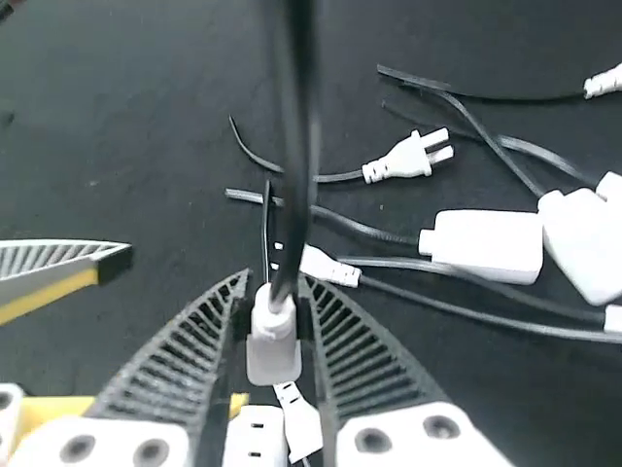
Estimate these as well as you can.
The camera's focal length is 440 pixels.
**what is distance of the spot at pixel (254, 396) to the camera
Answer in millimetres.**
236 millimetres.

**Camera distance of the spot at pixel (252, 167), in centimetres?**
Maybe 32.1 centimetres.

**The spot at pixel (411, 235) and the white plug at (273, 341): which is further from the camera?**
The spot at pixel (411, 235) lies farther out.

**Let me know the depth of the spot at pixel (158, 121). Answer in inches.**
About 15.2 inches.

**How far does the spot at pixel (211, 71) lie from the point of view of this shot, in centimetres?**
39.6 centimetres or so.

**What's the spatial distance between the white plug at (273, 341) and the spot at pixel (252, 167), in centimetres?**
Best guess: 21.2 centimetres.

